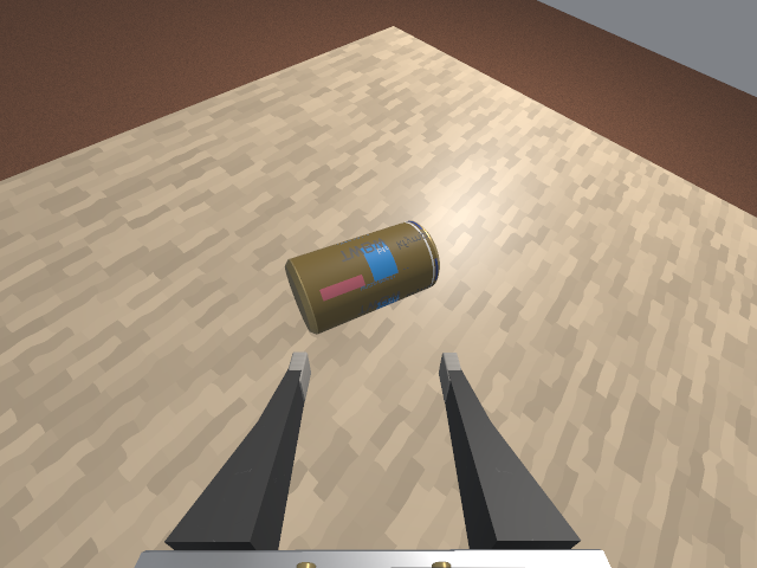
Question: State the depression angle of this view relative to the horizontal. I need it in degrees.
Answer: 59 deg

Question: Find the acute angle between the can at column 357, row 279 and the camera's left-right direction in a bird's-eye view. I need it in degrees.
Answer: 27 deg

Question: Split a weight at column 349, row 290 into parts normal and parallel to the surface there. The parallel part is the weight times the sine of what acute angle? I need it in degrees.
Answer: 41 deg

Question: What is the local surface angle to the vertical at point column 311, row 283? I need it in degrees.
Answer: 76 deg

